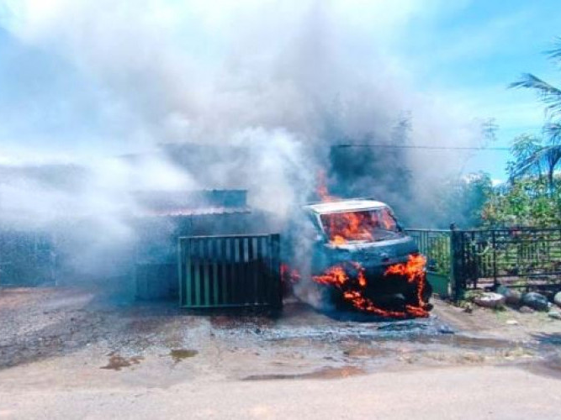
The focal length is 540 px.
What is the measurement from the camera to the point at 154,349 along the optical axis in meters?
6.98

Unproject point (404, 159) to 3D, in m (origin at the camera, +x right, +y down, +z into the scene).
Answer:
(4.36, -1.79, 18.89)

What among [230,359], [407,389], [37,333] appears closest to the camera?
[407,389]

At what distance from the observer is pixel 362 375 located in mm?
5777

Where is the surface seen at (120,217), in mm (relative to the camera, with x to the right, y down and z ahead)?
(-3641, 163, 12189)

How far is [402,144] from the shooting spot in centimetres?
1922

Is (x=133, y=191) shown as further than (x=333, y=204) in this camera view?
Yes

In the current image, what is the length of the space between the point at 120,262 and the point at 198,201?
2787mm

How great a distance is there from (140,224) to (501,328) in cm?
739

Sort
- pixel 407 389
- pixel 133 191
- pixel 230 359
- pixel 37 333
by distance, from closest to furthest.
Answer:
pixel 407 389 < pixel 230 359 < pixel 37 333 < pixel 133 191

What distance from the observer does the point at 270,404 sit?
4.79 metres

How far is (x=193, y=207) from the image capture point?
12.9 metres

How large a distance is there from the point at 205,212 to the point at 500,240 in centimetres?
626

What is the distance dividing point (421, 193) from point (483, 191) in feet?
7.91

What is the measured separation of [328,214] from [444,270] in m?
2.99

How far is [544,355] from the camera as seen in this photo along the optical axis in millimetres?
6634

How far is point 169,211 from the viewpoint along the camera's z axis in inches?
480

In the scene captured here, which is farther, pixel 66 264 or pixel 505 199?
pixel 505 199

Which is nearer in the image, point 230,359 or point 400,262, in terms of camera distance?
point 230,359

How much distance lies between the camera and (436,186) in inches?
741

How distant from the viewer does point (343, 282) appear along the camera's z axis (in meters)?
8.80

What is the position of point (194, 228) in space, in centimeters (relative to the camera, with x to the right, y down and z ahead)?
(-187, 41, 1166)

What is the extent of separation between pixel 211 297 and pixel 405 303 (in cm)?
341
